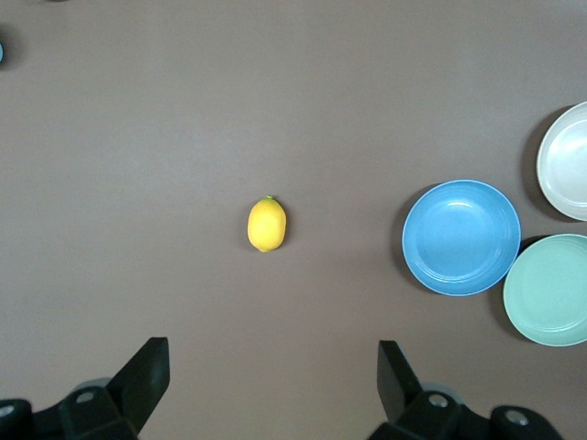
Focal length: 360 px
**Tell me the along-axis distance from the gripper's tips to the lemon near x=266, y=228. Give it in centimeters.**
I'd say 40.5 centimeters.

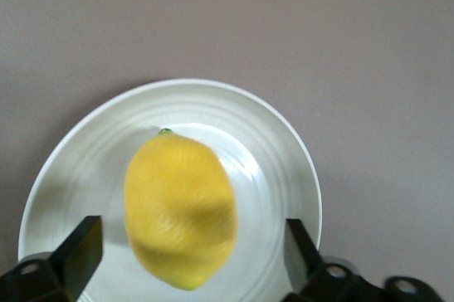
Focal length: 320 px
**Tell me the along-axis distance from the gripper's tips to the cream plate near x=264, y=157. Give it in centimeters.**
I'd say 7.0 centimeters.

